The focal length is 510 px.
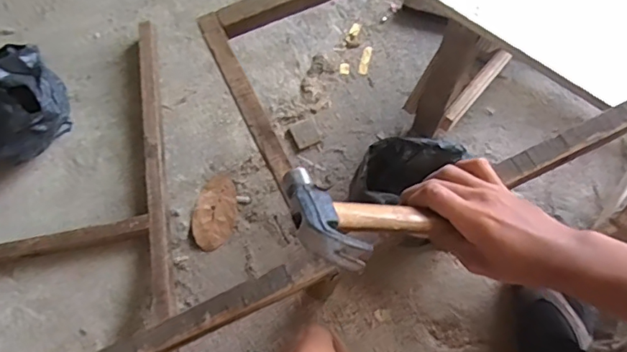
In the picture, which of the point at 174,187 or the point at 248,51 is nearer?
the point at 174,187

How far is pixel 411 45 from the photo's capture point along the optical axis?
90.3 centimetres

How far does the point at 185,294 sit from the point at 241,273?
85 millimetres

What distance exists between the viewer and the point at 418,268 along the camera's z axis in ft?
2.500

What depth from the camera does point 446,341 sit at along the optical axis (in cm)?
70.7

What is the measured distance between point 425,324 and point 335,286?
13.6 centimetres

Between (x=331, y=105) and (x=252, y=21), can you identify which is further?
(x=331, y=105)

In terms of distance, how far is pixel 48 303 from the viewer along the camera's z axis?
71.2cm

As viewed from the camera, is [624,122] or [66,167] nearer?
[624,122]

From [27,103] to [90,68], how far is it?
171 mm

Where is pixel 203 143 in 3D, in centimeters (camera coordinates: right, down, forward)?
(-17.4, -5.2, 80.6)

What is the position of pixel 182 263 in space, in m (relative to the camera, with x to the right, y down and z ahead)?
(-0.195, 0.131, 0.759)

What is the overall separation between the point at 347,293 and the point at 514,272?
36.0cm

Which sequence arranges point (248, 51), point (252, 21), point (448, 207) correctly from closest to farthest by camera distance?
point (448, 207) < point (252, 21) < point (248, 51)

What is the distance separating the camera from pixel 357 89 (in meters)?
0.876

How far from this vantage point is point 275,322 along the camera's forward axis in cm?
72.8

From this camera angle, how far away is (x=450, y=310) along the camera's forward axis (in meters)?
0.730

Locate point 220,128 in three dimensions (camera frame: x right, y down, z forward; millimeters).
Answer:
(-149, -75, 814)

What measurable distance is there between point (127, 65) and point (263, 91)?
0.780 feet

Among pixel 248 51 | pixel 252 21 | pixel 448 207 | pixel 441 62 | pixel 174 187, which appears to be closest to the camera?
pixel 448 207

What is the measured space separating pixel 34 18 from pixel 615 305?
3.257 feet

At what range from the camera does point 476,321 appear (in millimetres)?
719

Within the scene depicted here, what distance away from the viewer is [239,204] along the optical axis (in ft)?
2.601
